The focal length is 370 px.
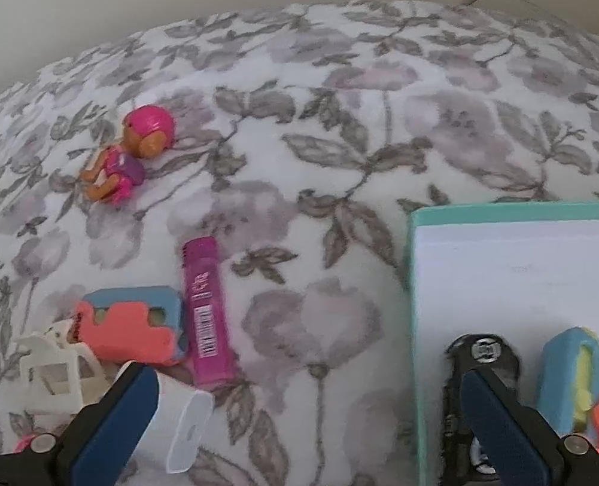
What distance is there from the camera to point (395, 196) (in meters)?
0.206

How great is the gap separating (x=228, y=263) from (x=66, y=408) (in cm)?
12.2

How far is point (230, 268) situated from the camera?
202mm

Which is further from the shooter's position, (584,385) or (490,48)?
(490,48)

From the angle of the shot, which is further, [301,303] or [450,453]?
[301,303]

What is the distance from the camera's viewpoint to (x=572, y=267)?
163mm

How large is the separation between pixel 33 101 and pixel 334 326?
0.494m

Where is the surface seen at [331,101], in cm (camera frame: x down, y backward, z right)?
(-10.0, -24.6, 2.2)

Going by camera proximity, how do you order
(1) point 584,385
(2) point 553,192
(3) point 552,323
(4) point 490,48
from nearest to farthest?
(1) point 584,385 < (3) point 552,323 < (2) point 553,192 < (4) point 490,48

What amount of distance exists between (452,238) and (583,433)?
11.6cm

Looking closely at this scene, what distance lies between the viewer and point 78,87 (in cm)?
36.1

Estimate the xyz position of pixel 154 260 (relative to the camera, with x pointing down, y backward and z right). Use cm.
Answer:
(1.0, -21.3, -8.9)

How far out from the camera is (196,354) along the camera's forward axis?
6.68 inches

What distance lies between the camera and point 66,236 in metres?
0.239

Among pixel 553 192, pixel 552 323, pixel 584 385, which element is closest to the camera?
pixel 584 385

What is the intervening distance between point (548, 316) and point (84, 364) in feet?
0.806

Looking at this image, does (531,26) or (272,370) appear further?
(531,26)

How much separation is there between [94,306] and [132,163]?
0.345ft

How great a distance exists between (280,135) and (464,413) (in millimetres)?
205

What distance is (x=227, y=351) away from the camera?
173 millimetres

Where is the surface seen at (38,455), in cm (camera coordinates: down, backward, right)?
(4.6, -5.5, -5.8)

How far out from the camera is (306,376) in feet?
0.547

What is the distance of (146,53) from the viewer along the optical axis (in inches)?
14.10
